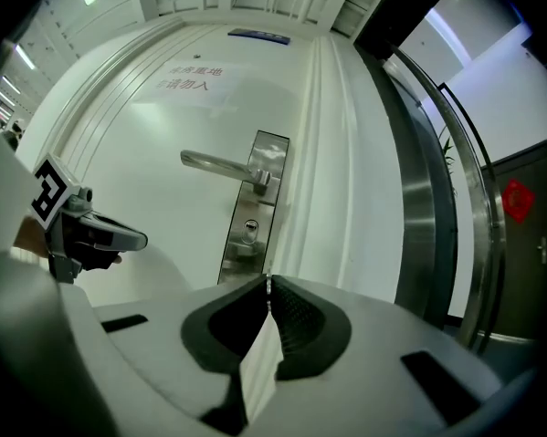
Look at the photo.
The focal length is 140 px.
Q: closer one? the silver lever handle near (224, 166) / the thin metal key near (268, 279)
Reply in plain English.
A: Comparing the silver lever handle near (224, 166) with the thin metal key near (268, 279), the nearer to the camera is the thin metal key.
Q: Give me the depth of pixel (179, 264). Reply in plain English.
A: From the viewpoint of this photo, pixel (179, 264) is 20.7 centimeters away.
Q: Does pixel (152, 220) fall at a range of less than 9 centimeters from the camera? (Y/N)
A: N
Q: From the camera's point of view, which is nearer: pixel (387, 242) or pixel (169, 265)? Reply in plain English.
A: Out of pixel (387, 242) and pixel (169, 265), closest to the camera is pixel (169, 265).
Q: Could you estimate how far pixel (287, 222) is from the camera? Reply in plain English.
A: Pixel (287, 222) sits 22.9 centimeters from the camera.
